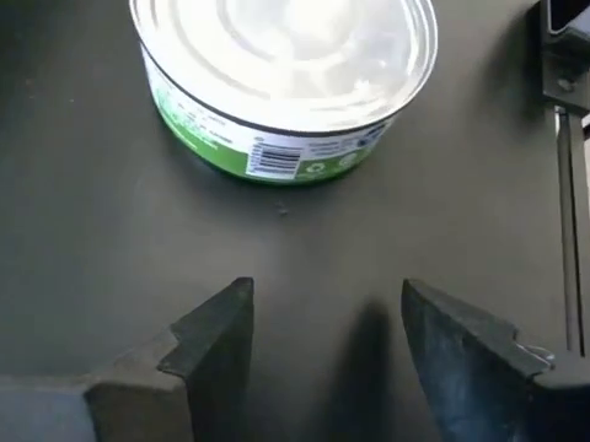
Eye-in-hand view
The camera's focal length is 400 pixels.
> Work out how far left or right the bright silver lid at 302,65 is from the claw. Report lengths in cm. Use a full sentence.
The left/right gap between the gripper fingers and the bright silver lid at 302,65 measures 0.8 cm to the left.
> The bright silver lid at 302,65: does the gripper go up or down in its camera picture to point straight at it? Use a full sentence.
To point straight at the bright silver lid at 302,65, the robot's hand shifts in its camera picture up.
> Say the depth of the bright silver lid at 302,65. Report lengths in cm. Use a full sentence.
The camera is separated from the bright silver lid at 302,65 by 9.7 cm.
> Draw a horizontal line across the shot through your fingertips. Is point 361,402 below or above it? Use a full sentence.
In the shot, point 361,402 is below the fingertips.
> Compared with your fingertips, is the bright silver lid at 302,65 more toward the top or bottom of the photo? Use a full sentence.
The bright silver lid at 302,65 is closer to the top edge than the fingertips.
